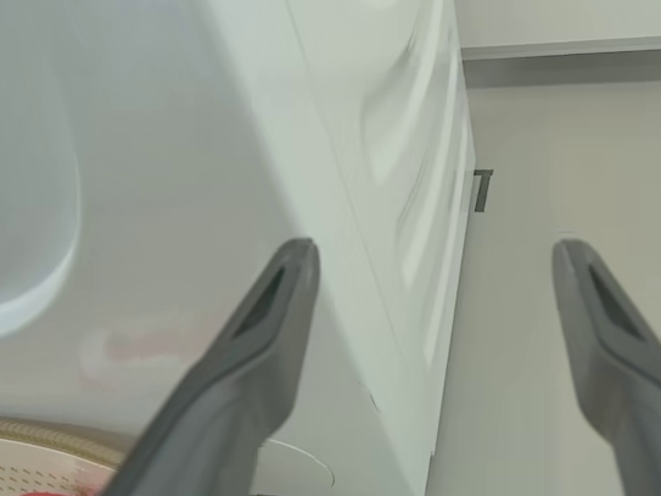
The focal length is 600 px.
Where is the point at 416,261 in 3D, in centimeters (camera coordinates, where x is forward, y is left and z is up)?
(47.3, -6.7, -0.9)

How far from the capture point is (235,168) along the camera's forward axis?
0.831 feet

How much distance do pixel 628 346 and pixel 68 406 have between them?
17.62 inches

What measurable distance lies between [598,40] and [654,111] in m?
0.13

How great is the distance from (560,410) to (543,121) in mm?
487

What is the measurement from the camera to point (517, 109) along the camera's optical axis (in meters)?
0.90

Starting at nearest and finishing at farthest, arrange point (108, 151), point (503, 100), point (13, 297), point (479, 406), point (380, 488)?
point (108, 151) → point (13, 297) → point (380, 488) → point (479, 406) → point (503, 100)

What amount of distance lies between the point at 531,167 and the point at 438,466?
44.3 cm

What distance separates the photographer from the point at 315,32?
291mm

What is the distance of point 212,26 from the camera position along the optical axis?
212mm

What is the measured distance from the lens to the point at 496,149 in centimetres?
83.6

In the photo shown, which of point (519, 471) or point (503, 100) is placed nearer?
point (519, 471)

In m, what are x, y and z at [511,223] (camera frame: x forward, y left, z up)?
(0.716, -0.221, 0.032)

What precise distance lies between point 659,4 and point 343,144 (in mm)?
669

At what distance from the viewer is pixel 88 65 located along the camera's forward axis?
23.3cm

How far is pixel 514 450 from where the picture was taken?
509 millimetres

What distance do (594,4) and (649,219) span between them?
32.8cm

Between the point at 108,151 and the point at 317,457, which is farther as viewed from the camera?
the point at 317,457

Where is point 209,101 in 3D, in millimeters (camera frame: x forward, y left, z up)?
(232, 46, 56)

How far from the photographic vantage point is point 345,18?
0.33 metres

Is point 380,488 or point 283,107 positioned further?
point 380,488

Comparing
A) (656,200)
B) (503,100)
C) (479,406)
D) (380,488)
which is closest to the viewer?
(380,488)

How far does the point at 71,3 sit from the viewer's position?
217 mm
